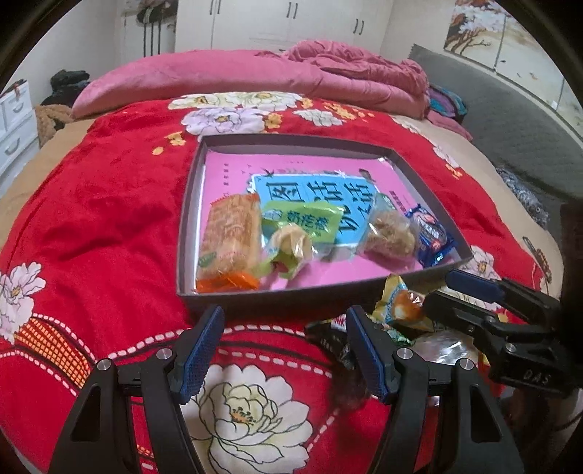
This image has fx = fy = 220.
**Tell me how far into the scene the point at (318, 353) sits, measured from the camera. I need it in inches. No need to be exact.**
Close to 6 inches.

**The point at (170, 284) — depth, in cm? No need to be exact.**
About 16 centimetres.

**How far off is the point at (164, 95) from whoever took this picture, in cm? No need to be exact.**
I'd estimate 41 centimetres.

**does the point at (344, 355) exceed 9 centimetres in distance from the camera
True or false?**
true

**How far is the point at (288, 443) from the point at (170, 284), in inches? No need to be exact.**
Around 6 inches.

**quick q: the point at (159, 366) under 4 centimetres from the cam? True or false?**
false

